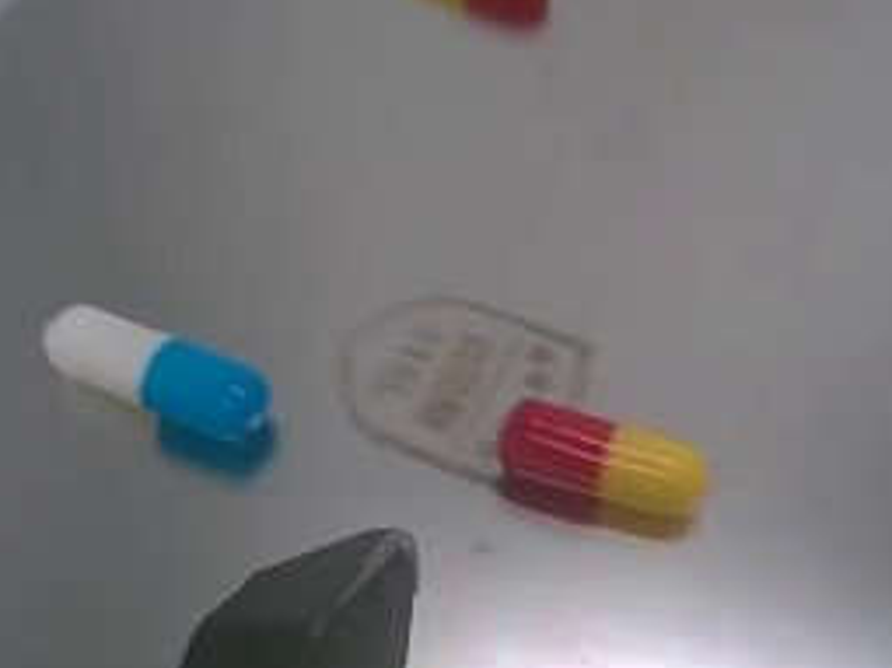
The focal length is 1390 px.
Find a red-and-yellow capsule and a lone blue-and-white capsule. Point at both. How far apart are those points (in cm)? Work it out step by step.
Red-and-yellow capsule: pixel (599, 463), depth ≈ 13.3 cm
Lone blue-and-white capsule: pixel (152, 375), depth ≈ 13.4 cm
Offset in the image plane ≈ 4.4 cm
Depth offset = 13.4 - 13.3 = 0.1 cm
Distance = sqrt(offset in the image plane^2 + depth offset^2) = sqrt(4.4^2 + 0.1^2) = 4.4 cm
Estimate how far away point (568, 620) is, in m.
0.13
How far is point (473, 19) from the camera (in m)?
0.17
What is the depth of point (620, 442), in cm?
13.3
